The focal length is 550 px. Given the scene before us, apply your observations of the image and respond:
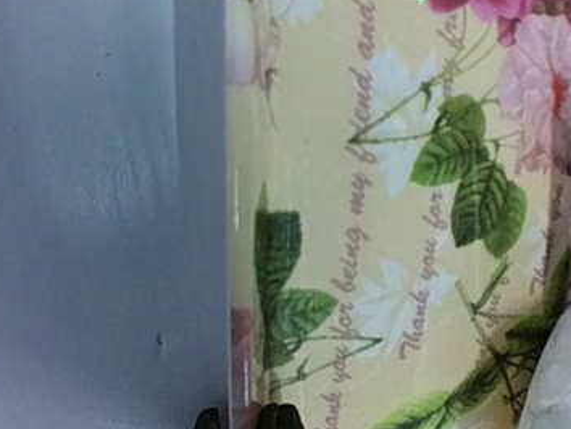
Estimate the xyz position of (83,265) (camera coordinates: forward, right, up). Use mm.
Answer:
(81, -31, -8)

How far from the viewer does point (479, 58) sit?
0.094 m

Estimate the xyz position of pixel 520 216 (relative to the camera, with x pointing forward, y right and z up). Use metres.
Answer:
(0.109, 0.049, -0.001)

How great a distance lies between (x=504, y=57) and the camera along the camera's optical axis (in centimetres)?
9.6

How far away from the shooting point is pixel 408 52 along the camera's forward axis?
0.289 feet

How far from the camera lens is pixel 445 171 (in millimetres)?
98

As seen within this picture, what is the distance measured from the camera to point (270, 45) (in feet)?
0.261

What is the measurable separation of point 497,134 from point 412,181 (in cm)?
2.1

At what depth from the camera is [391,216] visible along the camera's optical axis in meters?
0.096

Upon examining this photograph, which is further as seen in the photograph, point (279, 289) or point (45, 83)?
point (279, 289)

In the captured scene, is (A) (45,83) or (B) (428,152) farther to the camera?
(B) (428,152)

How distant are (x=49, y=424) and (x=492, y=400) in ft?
0.328

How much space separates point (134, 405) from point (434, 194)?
66 millimetres

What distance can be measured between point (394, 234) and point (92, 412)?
62 millimetres

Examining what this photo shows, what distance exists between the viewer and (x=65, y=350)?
3.32 inches

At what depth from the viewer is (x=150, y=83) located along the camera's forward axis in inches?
3.03

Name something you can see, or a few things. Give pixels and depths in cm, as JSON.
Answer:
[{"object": "dough", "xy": [558, 412], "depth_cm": 10.9}]
